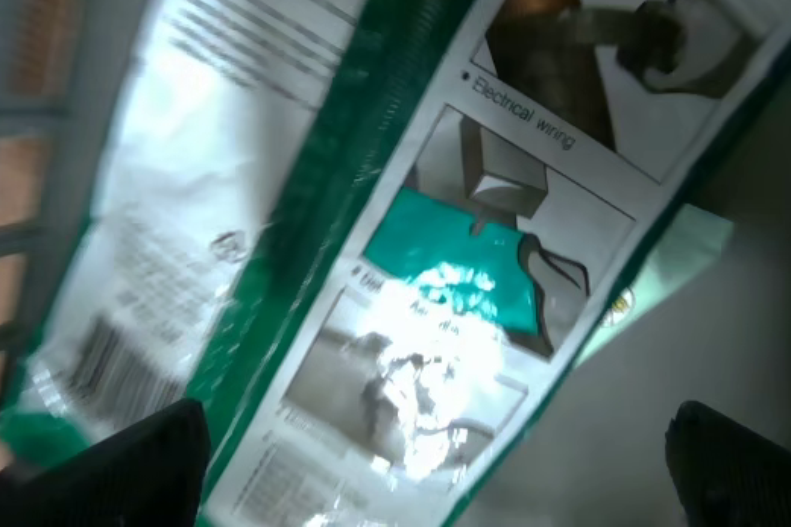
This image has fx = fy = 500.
Query: Tell me if the barcode at (120, 391) is further right than the fingers. (Y/N)
Result: N
Query: Distance from the jaw tips to the barcode at (120, 391) along the approach axis?
Result: Something like 39 mm.
